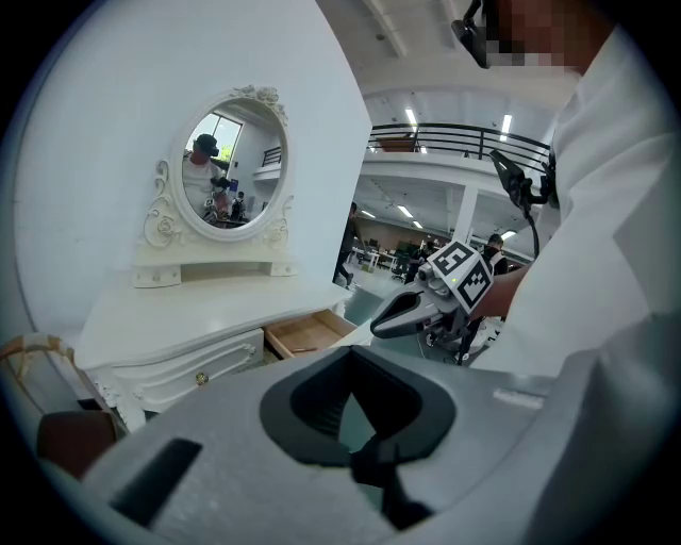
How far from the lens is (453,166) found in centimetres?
216.3

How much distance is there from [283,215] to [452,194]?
3.610 metres

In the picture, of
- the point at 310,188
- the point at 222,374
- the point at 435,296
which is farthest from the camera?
the point at 310,188

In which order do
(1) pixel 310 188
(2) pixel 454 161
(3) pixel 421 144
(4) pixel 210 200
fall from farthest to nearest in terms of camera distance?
(3) pixel 421 144 → (2) pixel 454 161 → (1) pixel 310 188 → (4) pixel 210 200

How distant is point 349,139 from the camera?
3.329 feet

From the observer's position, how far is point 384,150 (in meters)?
3.193

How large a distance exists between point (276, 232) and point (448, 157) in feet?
10.473

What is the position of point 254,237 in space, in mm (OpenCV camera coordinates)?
(-441, -171, 741)

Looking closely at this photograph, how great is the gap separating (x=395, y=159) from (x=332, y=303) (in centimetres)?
346.7

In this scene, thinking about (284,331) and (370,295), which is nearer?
(284,331)

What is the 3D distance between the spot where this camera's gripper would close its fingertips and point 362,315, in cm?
259.8

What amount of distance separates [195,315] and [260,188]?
0.665 m

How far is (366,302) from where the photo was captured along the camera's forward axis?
10.480 ft

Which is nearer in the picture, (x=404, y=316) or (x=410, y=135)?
(x=404, y=316)

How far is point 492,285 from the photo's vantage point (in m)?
0.194

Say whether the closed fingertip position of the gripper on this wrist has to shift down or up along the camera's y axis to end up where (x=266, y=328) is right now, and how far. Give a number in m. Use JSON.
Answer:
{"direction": "down", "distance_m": 0.135}

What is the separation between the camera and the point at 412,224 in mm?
5462

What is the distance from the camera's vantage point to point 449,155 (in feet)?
7.114

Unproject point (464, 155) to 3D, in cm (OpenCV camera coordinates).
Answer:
(229.9, -219.4, 219.8)

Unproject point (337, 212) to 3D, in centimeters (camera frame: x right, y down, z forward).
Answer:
(-3.7, -46.5, 120.8)

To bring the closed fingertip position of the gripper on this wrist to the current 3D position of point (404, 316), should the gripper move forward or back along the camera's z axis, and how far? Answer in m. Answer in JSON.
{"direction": "forward", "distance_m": 0.125}

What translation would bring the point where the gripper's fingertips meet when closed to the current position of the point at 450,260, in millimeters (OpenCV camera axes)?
(151, -71, 101)

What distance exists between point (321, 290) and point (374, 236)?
5782 mm

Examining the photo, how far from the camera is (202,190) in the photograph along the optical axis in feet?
1.684

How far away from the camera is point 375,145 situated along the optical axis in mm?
3279

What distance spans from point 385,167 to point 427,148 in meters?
0.982

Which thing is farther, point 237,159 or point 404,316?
point 237,159
